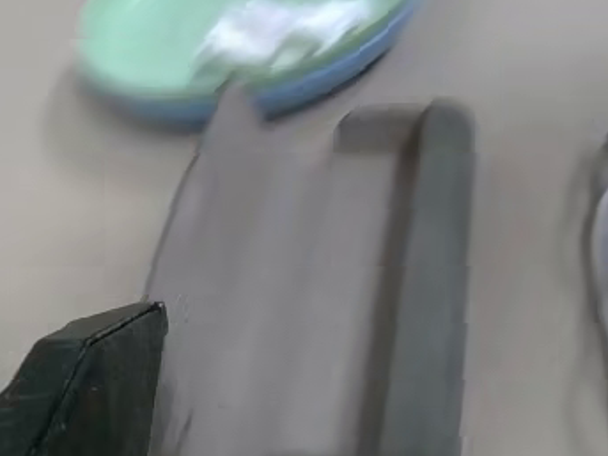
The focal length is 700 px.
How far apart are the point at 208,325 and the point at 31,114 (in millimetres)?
202

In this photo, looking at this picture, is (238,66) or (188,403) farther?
(238,66)

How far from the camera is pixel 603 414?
205mm

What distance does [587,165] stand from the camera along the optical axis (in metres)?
0.27

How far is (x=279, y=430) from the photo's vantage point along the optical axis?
22.4cm

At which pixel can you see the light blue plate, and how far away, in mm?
(332, 78), 329 mm

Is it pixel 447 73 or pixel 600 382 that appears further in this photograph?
pixel 447 73

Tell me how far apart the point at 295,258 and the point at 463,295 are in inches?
2.88

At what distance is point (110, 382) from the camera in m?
0.08

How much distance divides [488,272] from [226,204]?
0.322ft

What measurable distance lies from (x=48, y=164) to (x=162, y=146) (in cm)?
5.7

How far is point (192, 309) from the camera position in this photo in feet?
0.77

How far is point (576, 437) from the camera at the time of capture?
0.20 metres

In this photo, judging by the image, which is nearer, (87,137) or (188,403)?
(188,403)

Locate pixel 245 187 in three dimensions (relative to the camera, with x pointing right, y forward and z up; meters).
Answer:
(-0.023, 0.278, 0.016)

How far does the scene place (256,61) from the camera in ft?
1.11

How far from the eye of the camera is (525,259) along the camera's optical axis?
246mm

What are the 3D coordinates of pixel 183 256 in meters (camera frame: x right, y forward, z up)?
(-0.039, 0.232, -0.009)
